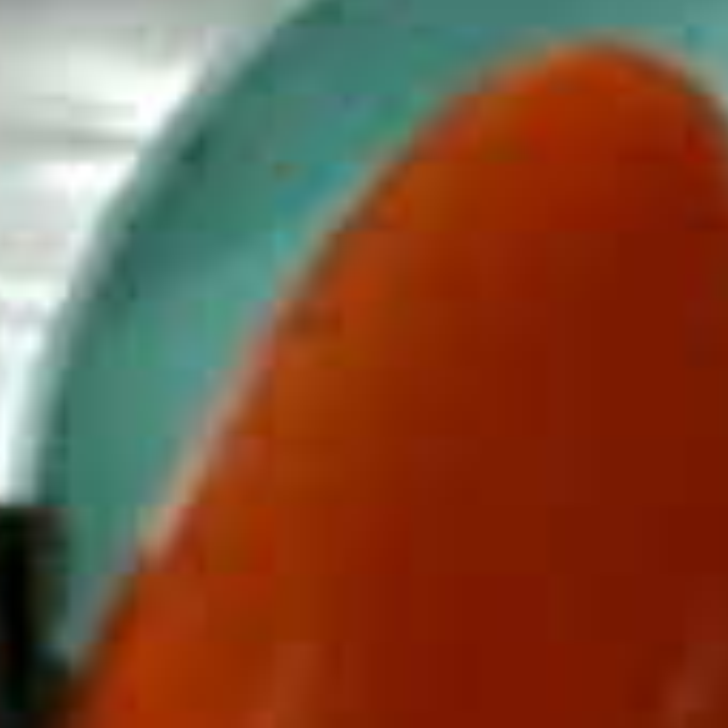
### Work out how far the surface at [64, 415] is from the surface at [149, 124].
2.0 inches

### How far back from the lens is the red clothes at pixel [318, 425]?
No red clothes in this image

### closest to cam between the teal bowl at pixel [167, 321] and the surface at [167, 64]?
The teal bowl at pixel [167, 321]

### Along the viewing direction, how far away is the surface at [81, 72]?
5.6 inches

